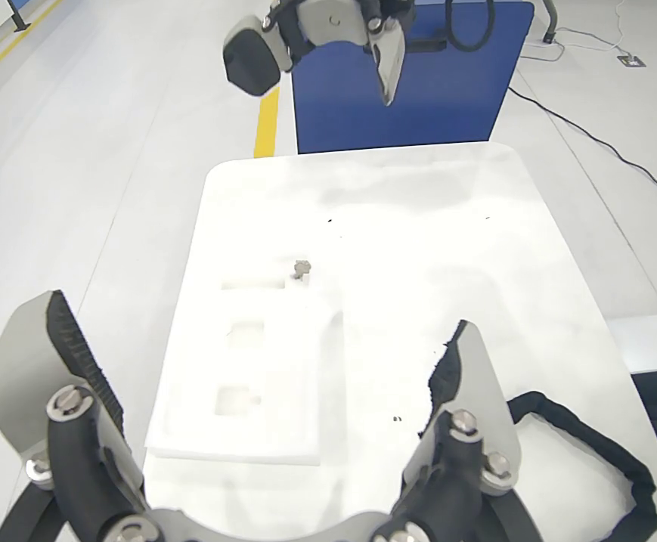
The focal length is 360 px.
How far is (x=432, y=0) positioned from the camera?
0.647 meters

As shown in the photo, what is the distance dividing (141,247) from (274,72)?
1.309 m

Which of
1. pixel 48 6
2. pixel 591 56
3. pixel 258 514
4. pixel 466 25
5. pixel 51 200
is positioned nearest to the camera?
pixel 258 514

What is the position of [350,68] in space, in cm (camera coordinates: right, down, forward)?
(3.9, -37.3, 70.7)

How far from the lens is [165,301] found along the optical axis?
1242 mm

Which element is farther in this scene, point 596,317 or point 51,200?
point 51,200

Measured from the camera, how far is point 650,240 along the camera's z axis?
142.8cm

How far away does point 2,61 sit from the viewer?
2637 mm

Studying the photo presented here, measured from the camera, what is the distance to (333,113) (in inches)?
30.45

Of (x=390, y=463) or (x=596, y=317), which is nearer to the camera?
(x=390, y=463)

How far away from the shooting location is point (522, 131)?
1.825 m

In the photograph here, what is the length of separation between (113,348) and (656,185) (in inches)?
85.87

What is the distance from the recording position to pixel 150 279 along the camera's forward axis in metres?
1.300

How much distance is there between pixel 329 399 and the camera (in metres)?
0.448

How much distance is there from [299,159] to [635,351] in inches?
29.58

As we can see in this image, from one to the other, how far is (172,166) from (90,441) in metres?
1.864

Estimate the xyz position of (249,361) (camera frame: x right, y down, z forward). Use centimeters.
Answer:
(-9.9, 11.6, 44.8)

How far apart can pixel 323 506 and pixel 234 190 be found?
55.5 cm

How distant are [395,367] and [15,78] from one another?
11.430 feet

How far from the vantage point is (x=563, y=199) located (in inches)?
61.03

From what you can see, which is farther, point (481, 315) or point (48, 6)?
point (48, 6)

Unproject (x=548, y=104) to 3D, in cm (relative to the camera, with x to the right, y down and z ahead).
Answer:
(106.2, -80.4, 195.1)

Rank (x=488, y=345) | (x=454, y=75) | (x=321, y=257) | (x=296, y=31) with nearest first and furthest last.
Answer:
(x=296, y=31) → (x=488, y=345) → (x=321, y=257) → (x=454, y=75)
